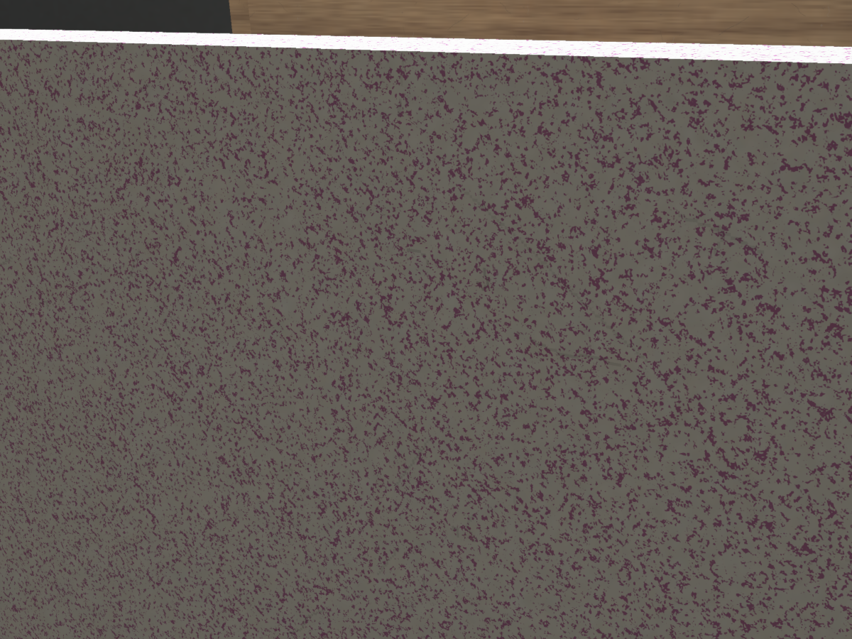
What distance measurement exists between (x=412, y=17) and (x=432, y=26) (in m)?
0.01

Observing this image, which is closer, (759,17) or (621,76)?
(621,76)

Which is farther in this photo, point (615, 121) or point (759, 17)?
point (759, 17)

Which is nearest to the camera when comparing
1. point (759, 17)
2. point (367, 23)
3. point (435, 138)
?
point (435, 138)

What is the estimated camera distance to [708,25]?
560 mm

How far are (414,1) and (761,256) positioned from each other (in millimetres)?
450

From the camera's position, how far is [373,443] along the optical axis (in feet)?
1.00

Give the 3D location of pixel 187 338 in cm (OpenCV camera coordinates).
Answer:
(-6.3, 0.5, 33.5)

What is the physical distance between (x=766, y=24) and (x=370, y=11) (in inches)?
8.62

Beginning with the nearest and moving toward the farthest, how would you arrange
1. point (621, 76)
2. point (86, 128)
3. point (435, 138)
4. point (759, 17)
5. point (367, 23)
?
point (621, 76) → point (435, 138) → point (86, 128) → point (759, 17) → point (367, 23)

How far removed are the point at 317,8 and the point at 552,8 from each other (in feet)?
0.49

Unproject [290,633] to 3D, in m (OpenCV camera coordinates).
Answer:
(-0.037, 0.086, 0.347)

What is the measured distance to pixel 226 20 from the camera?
4084 millimetres

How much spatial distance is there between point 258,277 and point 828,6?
323 millimetres

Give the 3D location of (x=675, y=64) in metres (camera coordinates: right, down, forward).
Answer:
(0.046, -0.047, 0.231)

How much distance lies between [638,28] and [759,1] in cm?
5.9

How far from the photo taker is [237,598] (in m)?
0.36

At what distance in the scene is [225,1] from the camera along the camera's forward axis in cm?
406.0

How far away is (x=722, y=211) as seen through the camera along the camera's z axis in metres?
0.23

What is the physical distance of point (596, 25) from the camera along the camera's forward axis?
593 mm

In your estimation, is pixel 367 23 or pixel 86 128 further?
pixel 367 23

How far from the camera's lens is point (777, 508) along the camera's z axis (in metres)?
0.25

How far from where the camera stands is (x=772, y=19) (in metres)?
0.54
